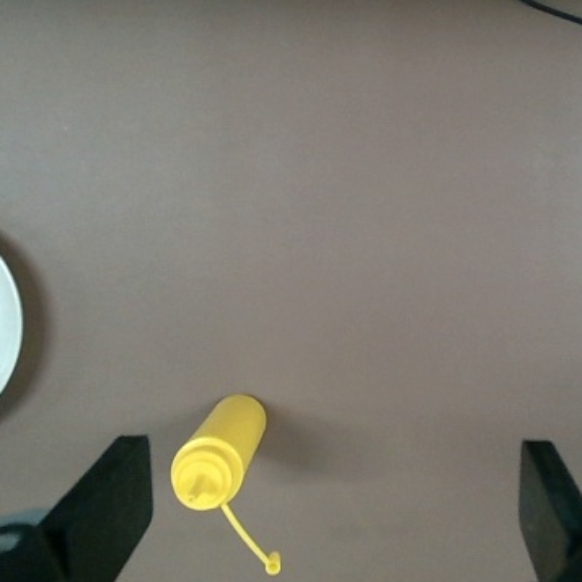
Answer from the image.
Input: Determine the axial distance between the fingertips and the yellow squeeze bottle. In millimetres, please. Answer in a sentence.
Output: It's 234 mm.
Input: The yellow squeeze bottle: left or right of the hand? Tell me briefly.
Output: Should be left.
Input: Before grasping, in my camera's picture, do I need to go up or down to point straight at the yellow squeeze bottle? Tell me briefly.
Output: Direction: down.
